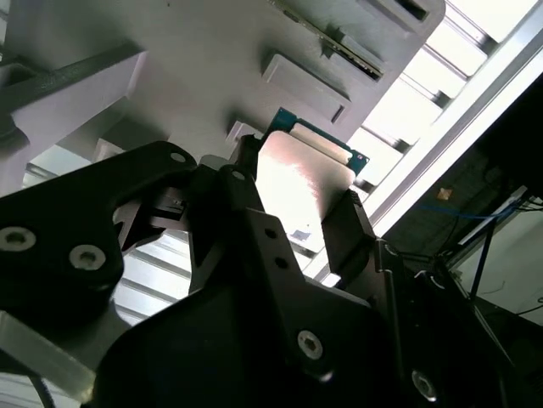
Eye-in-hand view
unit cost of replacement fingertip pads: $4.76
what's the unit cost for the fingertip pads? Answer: $4.76
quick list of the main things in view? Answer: black gripper, shiny metal-topped chip, grey plastic fixture, slatted white surface, some cables
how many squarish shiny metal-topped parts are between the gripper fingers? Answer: one
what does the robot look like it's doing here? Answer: gripping a chip, to pick or place it
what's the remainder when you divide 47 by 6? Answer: The remainder is 5, since 6 times 7 is 42.
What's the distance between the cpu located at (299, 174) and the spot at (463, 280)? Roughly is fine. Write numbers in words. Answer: Fifty-three inches
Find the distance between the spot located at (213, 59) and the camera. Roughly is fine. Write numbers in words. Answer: Eight inches
